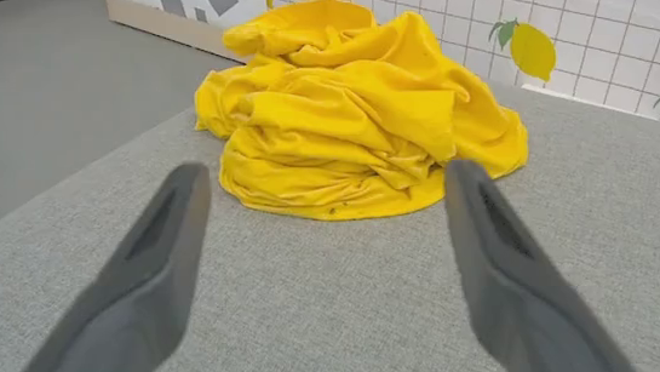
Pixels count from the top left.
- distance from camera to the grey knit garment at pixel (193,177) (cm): no grey knit garment in this image
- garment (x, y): (356,110)
